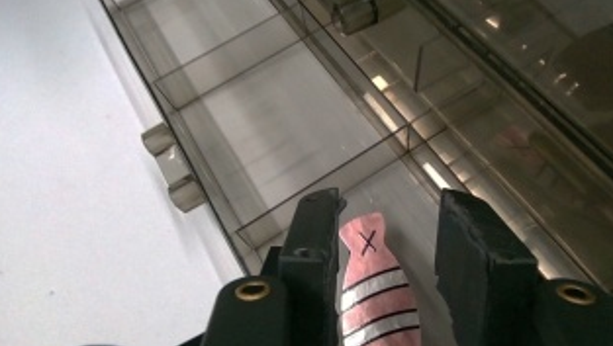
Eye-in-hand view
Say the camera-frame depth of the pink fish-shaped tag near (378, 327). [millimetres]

around 97 millimetres

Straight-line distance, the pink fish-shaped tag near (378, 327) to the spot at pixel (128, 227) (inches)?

around 4.1 inches

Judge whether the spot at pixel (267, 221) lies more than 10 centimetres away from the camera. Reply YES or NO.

YES

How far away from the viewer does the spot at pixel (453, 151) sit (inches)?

around 5.8 inches

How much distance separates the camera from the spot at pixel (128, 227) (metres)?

around 0.159 metres

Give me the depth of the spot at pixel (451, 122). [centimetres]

around 11.2 centimetres

